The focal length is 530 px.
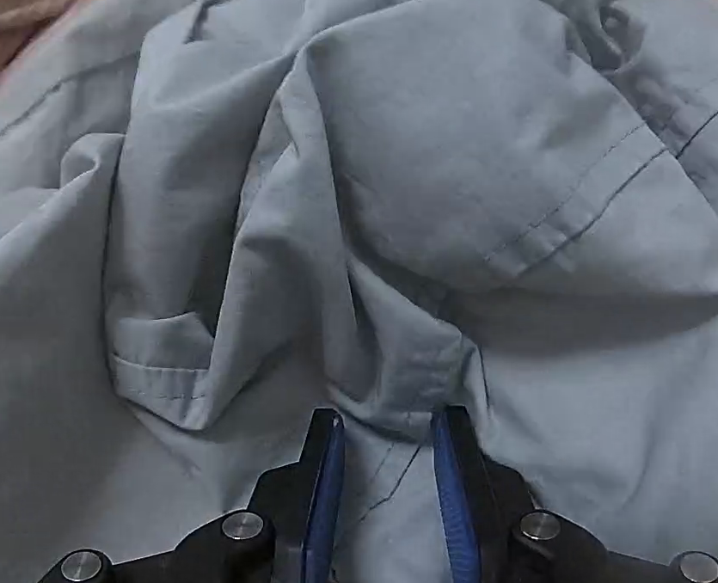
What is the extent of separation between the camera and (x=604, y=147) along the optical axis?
0.290ft

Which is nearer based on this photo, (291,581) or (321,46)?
(291,581)

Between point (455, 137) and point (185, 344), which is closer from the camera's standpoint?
point (455, 137)

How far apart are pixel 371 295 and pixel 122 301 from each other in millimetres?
61

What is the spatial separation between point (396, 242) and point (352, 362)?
0.086 feet

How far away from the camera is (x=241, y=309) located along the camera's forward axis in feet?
0.336

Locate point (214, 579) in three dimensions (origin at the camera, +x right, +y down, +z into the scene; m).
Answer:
(-0.020, 0.038, 0.061)

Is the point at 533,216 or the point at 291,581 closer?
the point at 291,581

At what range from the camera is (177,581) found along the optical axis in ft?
0.201

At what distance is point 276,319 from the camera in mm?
105

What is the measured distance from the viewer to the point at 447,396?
0.344ft

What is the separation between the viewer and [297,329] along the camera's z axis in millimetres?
108

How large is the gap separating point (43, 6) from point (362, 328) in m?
0.416

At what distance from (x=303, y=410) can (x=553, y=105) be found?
80 mm

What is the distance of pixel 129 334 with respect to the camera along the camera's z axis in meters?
0.117

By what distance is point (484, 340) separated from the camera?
104 mm

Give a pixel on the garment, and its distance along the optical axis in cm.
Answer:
[480, 125], 9.2 cm

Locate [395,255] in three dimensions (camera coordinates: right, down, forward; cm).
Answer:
(0.7, -0.7, 10.2)
